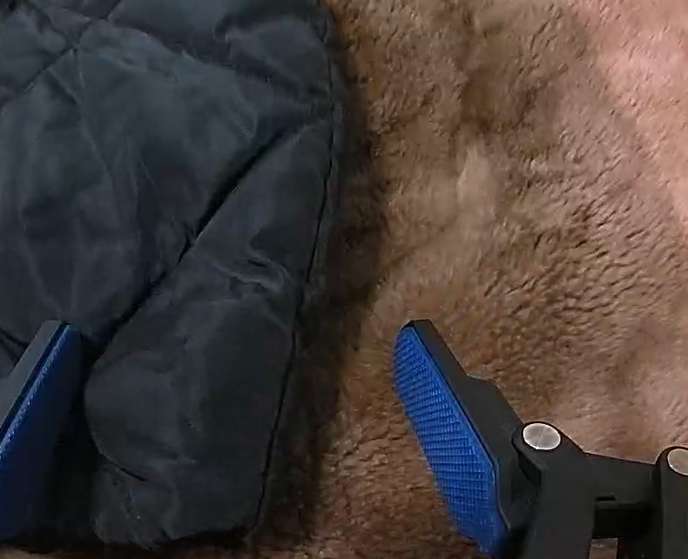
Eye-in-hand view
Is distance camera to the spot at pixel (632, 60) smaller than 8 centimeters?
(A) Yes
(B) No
(B)
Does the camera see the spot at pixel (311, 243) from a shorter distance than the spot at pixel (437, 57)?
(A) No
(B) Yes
(B)
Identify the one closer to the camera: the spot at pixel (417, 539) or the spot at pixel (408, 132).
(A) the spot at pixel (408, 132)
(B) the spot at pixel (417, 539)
(B)
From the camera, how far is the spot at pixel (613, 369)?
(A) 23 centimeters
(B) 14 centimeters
(B)
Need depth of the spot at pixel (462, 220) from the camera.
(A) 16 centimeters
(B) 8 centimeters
(A)
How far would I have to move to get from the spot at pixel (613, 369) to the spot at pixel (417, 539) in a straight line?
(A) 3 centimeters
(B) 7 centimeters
(B)
